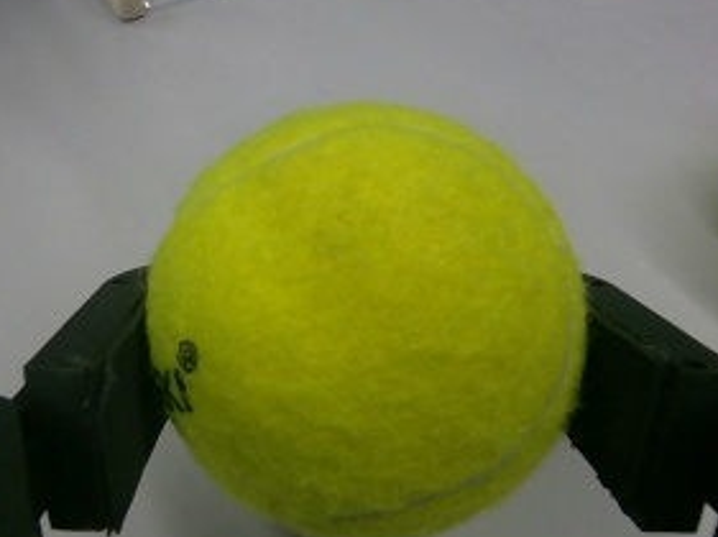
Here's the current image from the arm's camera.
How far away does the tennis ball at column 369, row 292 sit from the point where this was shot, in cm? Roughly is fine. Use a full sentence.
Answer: Looking through the camera, the tennis ball at column 369, row 292 is about 6 centimeters away.
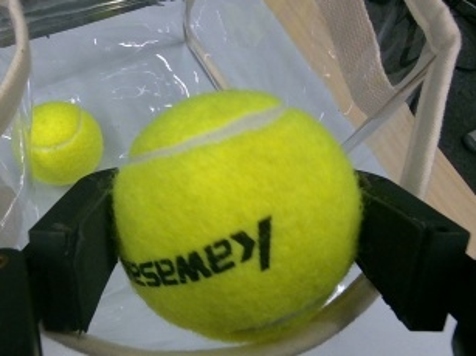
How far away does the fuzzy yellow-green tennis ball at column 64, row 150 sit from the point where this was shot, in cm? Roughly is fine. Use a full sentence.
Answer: Looking through the camera, the fuzzy yellow-green tennis ball at column 64, row 150 is about 24 centimeters away.
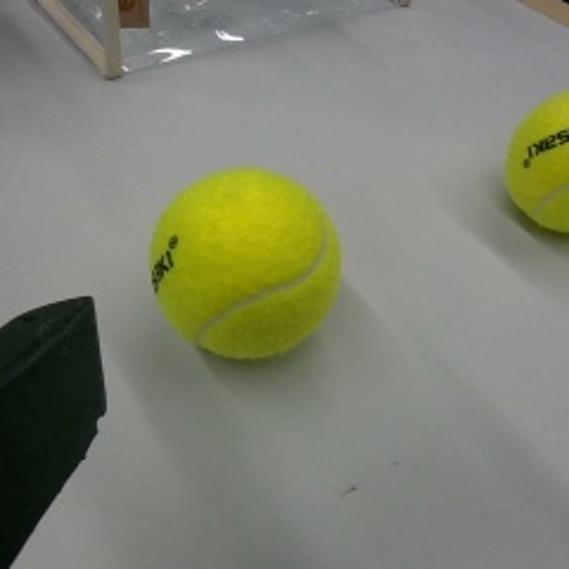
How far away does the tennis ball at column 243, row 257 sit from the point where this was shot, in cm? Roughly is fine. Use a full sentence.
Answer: Looking through the camera, the tennis ball at column 243, row 257 is about 15 centimeters away.
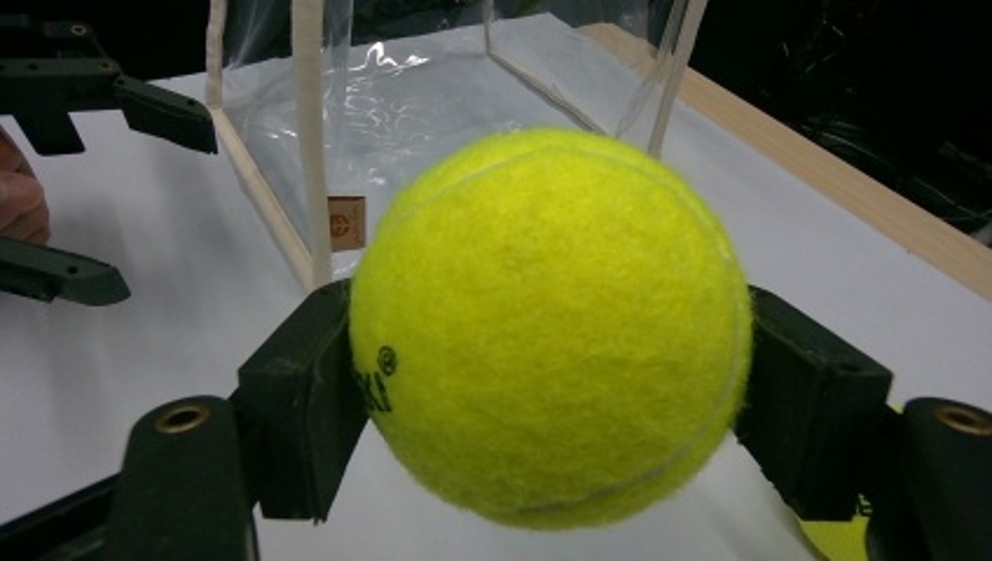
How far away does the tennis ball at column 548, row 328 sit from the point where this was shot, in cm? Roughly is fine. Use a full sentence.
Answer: Looking through the camera, the tennis ball at column 548, row 328 is about 6 centimeters away.
